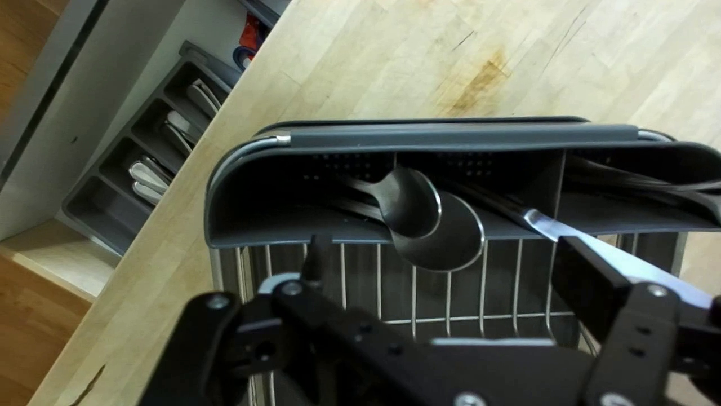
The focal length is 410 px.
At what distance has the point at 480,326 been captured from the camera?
0.369 m

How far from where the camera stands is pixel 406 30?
1.139 feet

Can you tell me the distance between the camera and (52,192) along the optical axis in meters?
0.505

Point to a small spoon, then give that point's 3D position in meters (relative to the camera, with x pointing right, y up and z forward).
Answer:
(410,200), at (0.024, 0.002, 0.211)

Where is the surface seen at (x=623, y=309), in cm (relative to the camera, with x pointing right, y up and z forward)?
(6.3, -2.5, 10.0)

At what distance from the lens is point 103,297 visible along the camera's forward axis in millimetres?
391

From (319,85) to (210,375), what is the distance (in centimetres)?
30.3

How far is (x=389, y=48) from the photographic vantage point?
35.0 cm

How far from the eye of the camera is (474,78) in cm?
36.2

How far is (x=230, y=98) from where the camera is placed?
1.152 feet

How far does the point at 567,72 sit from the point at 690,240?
0.220m

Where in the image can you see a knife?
[595,247]

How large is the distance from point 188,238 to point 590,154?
0.338m

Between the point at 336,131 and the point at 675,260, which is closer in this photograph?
the point at 336,131

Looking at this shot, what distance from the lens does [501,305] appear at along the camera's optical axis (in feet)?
1.204

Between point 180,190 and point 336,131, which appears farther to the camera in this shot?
point 180,190

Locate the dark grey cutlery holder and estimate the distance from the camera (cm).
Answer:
(462, 138), 23.0 cm

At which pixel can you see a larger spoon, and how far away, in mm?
(450,251), 192 mm

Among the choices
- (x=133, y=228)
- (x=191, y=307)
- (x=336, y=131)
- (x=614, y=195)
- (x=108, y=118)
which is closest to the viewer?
(x=191, y=307)

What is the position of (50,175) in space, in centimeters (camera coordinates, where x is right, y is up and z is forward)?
(-36.0, 3.4, 47.6)

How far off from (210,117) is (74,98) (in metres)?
0.148
